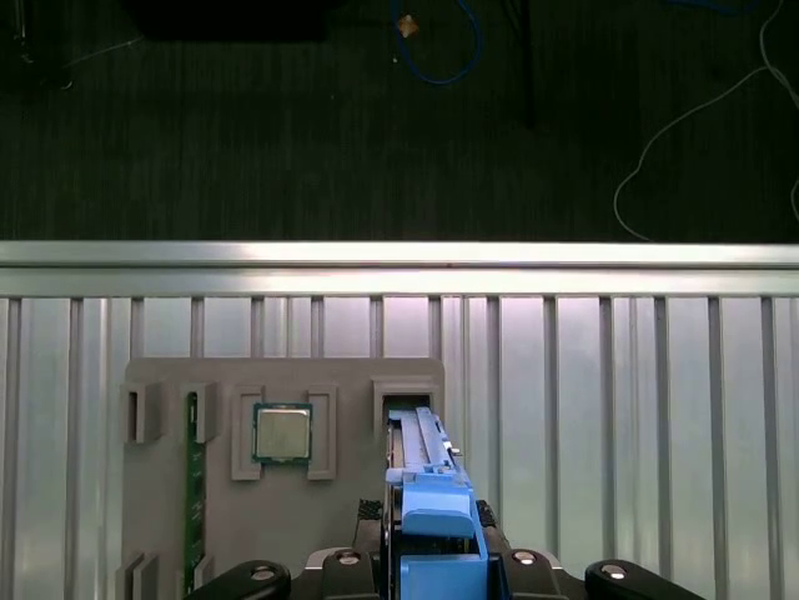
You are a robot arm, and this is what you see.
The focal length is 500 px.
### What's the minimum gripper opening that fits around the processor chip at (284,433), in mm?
36 millimetres

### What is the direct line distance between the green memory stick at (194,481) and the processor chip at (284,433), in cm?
6.1 centimetres

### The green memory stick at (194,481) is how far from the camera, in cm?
29.9 centimetres

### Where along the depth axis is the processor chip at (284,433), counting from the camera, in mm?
306 millimetres

